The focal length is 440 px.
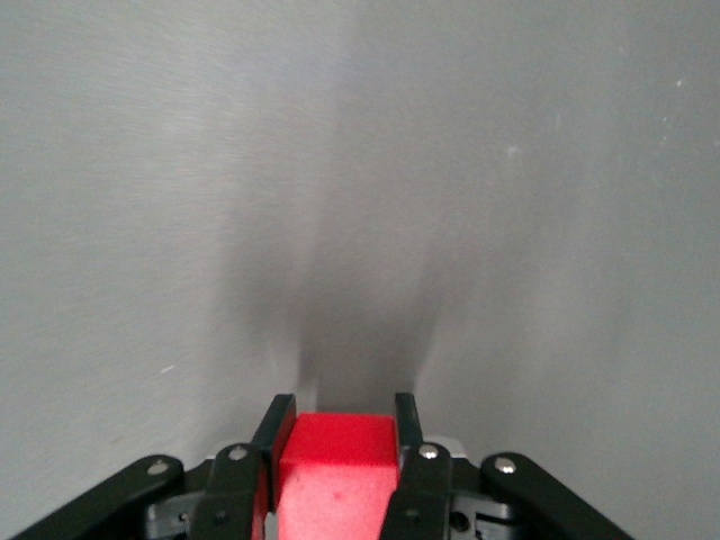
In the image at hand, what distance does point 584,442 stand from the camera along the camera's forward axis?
201 mm

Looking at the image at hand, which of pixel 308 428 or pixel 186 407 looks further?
pixel 186 407

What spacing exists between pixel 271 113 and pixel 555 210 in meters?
0.125

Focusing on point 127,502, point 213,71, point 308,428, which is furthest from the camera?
point 213,71

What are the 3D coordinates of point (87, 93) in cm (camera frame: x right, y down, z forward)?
(-10.0, -6.5, 15.6)

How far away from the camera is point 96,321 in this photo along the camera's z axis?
0.535ft

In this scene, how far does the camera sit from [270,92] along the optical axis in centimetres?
16.6

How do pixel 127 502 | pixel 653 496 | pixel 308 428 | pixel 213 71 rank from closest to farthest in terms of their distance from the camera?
pixel 127 502, pixel 308 428, pixel 213 71, pixel 653 496

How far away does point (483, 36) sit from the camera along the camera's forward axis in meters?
0.177

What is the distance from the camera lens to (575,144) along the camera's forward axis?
0.187 m

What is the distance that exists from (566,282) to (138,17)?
0.658 ft

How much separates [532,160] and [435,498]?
0.146 m

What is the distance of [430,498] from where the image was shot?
0.090 m

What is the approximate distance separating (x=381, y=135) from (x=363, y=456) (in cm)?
11.9

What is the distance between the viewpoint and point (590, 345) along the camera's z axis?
0.645 feet

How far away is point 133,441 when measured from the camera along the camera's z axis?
16.9 cm

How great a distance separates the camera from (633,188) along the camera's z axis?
19.4 centimetres

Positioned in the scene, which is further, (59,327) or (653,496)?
(653,496)

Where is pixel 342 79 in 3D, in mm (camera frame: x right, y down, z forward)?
(-8, -75, 170)

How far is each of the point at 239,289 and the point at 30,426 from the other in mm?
93

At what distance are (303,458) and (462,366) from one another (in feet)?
0.286

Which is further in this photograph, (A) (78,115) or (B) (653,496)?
(B) (653,496)

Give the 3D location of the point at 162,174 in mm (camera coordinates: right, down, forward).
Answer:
(-75, -36, 162)
